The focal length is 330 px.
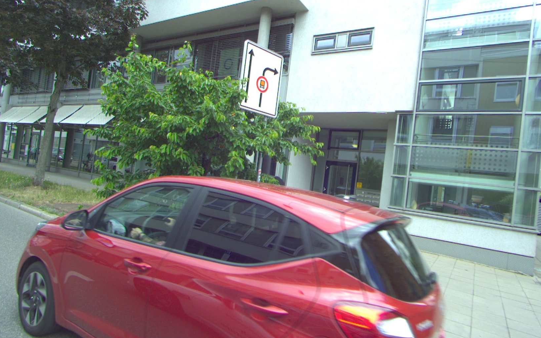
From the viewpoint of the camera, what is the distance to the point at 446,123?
1464 cm

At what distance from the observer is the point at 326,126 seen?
515 inches

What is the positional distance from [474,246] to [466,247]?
0.19 metres

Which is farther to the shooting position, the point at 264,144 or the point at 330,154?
the point at 330,154

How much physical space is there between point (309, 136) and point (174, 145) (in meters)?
2.99

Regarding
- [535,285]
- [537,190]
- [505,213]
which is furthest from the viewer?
[505,213]

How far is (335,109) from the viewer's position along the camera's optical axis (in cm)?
1052

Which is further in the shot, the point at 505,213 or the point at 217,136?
the point at 505,213

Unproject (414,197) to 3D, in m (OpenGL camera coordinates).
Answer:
(4.58, -0.89, -10.38)

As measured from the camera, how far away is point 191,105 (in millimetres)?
6023

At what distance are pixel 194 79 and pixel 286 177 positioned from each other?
6.71 m

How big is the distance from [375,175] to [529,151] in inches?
333

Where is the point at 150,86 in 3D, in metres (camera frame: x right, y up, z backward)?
(-2.23, 1.47, -6.08)

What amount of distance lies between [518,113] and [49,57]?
14784 mm

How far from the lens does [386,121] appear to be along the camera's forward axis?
11.0 m

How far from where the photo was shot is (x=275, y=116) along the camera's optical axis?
20.3ft

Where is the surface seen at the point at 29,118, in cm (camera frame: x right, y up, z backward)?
(-1509, 308, -2068)

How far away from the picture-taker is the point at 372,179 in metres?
16.2

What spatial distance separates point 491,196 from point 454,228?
2292mm

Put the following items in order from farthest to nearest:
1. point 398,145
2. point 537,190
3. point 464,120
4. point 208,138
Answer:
point 464,120 → point 398,145 → point 537,190 → point 208,138

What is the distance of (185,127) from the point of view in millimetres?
5562

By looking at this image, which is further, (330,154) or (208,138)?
(330,154)

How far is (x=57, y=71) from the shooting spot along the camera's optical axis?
12200 mm
